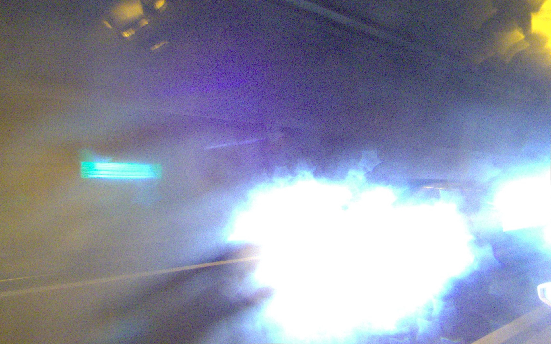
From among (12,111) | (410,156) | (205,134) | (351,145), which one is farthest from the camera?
(410,156)

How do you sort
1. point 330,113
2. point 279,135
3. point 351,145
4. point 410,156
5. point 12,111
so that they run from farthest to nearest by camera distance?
1. point 410,156
2. point 351,145
3. point 330,113
4. point 279,135
5. point 12,111

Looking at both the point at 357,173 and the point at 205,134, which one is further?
the point at 357,173

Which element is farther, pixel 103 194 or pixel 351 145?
pixel 351 145

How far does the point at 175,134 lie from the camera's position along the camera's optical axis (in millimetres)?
6002

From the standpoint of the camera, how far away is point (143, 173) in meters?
5.72

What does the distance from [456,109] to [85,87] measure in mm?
12018

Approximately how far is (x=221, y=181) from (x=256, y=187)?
2.97ft

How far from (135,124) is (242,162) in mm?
2417

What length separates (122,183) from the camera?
18.1 ft

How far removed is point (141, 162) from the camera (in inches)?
225

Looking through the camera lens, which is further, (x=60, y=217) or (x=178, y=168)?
(x=178, y=168)

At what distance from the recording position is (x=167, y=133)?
234 inches

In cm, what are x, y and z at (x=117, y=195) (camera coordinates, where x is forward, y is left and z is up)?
(544, 308, -39)

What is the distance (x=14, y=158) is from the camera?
4.73 metres

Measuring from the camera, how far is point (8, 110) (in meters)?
4.66

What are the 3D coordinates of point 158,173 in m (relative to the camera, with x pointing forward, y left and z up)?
(5.86, 2.48, 0.02)

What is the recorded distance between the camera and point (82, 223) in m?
5.11

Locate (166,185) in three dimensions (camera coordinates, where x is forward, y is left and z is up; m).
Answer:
(5.93, 2.34, -0.23)

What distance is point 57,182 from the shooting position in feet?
16.5

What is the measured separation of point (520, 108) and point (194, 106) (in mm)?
15303

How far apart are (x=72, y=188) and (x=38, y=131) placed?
1.07 metres

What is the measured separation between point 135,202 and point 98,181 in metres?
0.75
